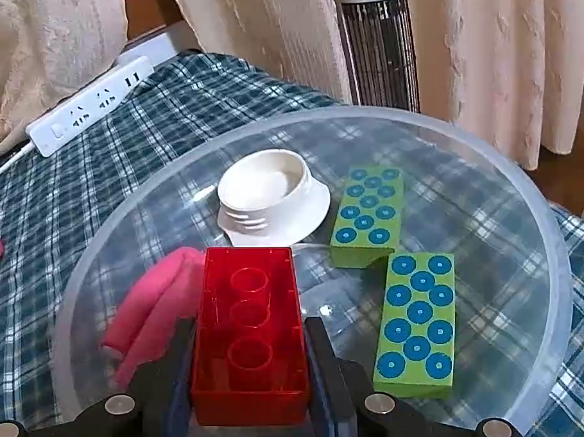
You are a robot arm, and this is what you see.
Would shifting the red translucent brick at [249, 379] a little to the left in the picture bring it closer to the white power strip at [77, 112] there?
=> yes
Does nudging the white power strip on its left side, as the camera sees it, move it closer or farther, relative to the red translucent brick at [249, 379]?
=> closer
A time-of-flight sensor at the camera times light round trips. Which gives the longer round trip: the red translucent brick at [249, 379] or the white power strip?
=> the white power strip
